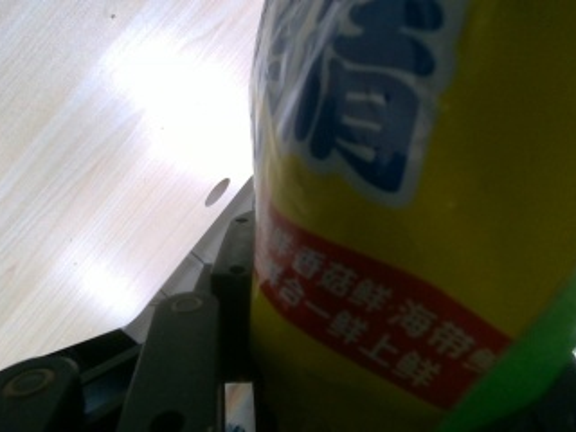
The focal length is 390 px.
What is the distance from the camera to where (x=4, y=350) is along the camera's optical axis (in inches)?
14.12

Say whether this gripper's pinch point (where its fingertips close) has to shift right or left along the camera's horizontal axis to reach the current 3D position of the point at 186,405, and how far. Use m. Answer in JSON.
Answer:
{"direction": "left", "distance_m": 0.023}

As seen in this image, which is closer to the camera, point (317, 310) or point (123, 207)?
point (317, 310)

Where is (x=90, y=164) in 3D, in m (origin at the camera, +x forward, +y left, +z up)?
(0.279, 0.141, 0.037)

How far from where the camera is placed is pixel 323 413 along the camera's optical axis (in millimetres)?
66

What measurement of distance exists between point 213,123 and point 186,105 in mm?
71

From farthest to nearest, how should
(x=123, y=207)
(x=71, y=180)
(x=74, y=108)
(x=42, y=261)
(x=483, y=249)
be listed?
(x=123, y=207) → (x=42, y=261) → (x=71, y=180) → (x=74, y=108) → (x=483, y=249)

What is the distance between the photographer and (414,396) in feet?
0.192

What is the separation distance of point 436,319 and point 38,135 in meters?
0.240

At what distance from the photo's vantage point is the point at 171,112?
32.5 centimetres

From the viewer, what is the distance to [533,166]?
0.047m

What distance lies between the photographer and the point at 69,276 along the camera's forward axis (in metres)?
0.367

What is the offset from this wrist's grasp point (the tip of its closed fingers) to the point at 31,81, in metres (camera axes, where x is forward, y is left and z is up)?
(0.080, 0.136, 0.073)

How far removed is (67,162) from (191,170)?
18.9 centimetres

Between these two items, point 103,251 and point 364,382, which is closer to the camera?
point 364,382

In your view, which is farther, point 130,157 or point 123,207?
point 123,207

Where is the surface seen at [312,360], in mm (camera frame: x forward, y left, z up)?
(64, -4, -24)

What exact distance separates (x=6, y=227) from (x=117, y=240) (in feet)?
0.508

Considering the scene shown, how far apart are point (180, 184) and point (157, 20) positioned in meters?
0.227

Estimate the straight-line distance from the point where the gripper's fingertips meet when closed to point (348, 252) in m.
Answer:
0.056

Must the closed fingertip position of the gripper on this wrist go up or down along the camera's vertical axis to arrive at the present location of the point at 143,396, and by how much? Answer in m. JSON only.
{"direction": "down", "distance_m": 0.020}

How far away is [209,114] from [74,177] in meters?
0.152

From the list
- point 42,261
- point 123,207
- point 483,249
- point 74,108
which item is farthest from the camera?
point 123,207

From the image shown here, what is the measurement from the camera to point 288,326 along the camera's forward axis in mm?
65

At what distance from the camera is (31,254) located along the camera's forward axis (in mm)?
293

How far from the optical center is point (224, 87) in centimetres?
37.4

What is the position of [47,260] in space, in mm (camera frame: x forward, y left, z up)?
(317, 196, -36)
